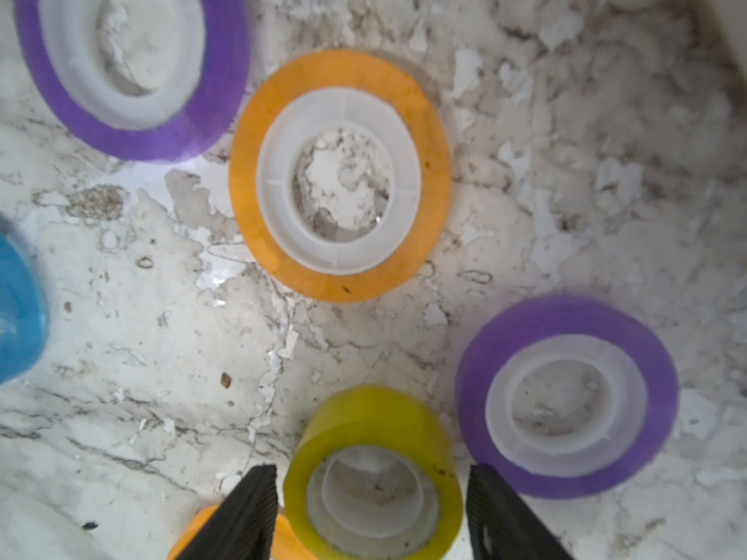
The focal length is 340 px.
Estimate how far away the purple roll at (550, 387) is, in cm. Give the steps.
Actual size ~ 5.5 cm
Opposite edges: (478, 334), (651, 460)
Size in the image = sqrt((651 - 478)**2 + (460 - 334)**2) = 214 px
Distance from the camera = focal length * actual size / size in the image = 340 * 5.5 / 214 = 8.7 cm
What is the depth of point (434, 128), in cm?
7.6
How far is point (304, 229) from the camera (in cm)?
8.6
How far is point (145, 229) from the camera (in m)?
0.095
